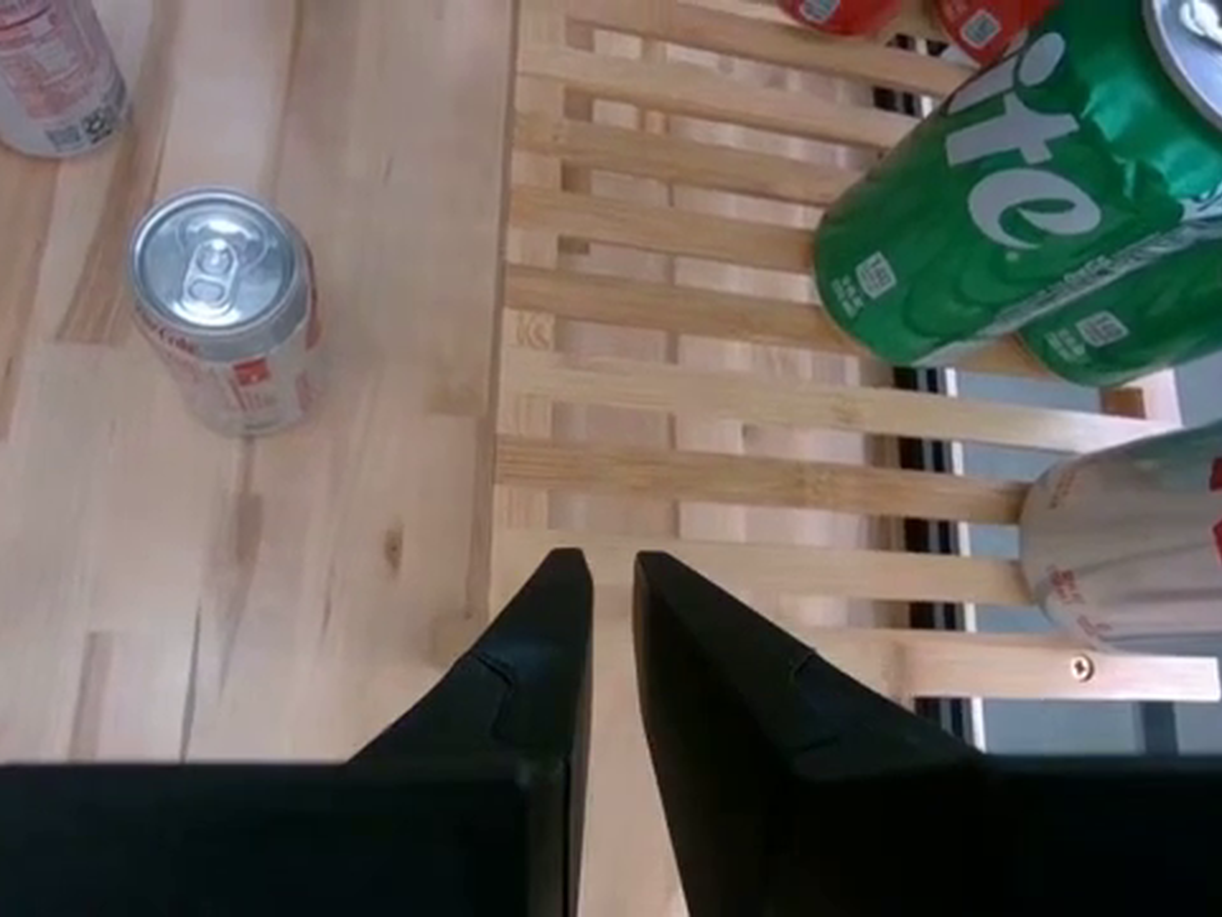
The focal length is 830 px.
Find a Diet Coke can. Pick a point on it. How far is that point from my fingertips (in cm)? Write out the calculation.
Where the fingertips would meet: at (629, 592), depth: about 10.9 cm
Diet Coke can: at (1197, 531), depth: about 20.7 cm
Ahead = object depth - fingertip depth = 20.7 - 10.9 = 9.8 cm
Right of the fingertips: about 15.4 cm
Down from the fingertips: about 0.2 cm
Total distance = sqrt(ahead^2 + right^2 + down^2) = sqrt(9.8^2 + 15.4^2 + 0.2^2) = 18.3 cm
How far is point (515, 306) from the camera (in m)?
0.249
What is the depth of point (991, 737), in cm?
42.9
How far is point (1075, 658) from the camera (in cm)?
26.6
